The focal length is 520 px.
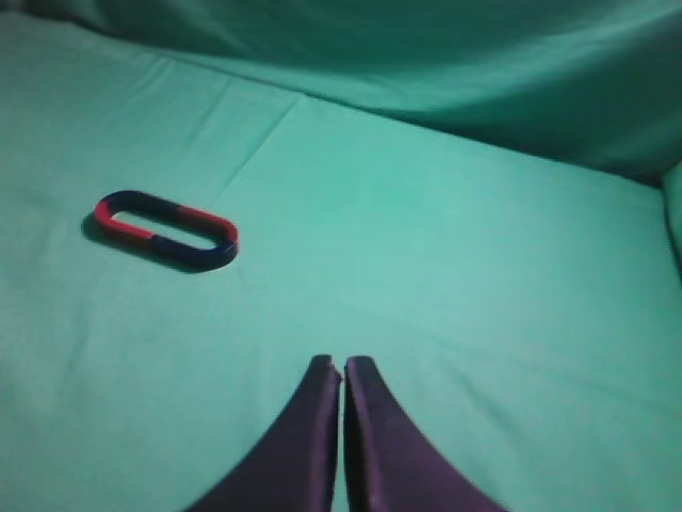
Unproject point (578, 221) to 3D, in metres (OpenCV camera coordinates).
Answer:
(0.307, -0.020, 0.688)

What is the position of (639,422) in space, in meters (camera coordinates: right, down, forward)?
(0.267, 0.168, 0.475)

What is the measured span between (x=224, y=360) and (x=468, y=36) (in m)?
0.51

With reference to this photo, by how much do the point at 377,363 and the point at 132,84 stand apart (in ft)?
1.91

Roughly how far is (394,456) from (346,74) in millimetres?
759

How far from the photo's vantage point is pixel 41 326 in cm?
45.6

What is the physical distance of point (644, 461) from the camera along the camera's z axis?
44.7 cm

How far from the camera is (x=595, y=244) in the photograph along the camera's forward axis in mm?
656

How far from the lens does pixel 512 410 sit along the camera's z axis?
18.46 inches

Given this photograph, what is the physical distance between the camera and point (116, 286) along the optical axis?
50.5 cm

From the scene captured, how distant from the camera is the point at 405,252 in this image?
608 mm

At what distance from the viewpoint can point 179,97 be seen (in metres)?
0.79

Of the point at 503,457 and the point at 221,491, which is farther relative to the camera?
the point at 503,457

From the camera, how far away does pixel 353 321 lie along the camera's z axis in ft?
1.71

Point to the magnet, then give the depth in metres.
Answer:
[197,253], 0.533 metres

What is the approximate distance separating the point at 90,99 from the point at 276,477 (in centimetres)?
79.6

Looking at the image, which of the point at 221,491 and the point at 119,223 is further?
the point at 119,223
